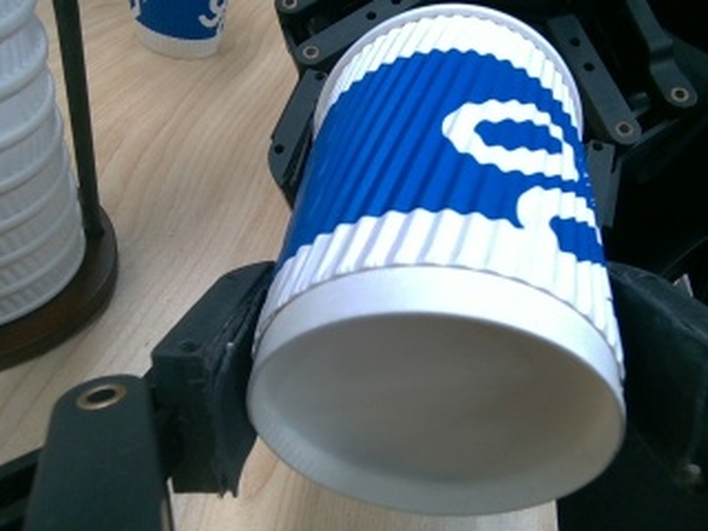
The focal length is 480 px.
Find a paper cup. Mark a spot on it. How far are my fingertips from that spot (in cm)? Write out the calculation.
Where the fingertips would meet: pixel (424, 297), depth ≈ 11.4 cm
Paper cup: pixel (436, 401), depth ≈ 6.7 cm
Forward = object depth − fingertip depth = 6.7 − 11.4 = -4.7 cm
Right of the fingertips ≈ -0.2 cm
Down from the fingertips ≈ 1.2 cm
Straight-line distance = √(forward² + right² + down²) = √((-4.7)² + (-0.2)² + 1.2²) = 4.9 cm
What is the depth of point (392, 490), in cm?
8.0
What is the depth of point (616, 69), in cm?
15.8
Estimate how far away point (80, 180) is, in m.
0.188
